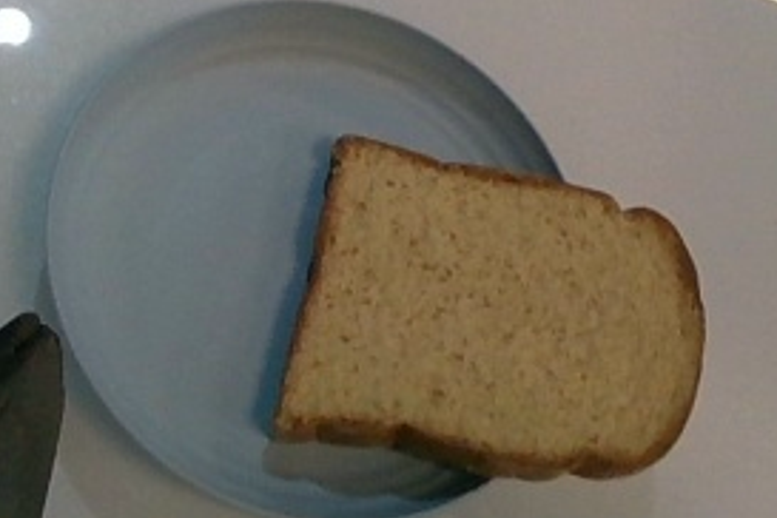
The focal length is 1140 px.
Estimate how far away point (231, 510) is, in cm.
36.6
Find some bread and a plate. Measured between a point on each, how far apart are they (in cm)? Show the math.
Bread: pixel (499, 323), depth ≈ 38.7 cm
Plate: pixel (189, 175), depth ≈ 40.9 cm
Gap in the image plane ≈ 12.1 cm
Depth gap = 40.9 - 38.7 = 2.2 cm
Total distance = √(gap in the image plane² + depth gap²) = √(12.1² + 2.2²) = 12.3 cm
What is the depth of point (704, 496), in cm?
43.3
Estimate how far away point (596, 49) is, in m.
0.529
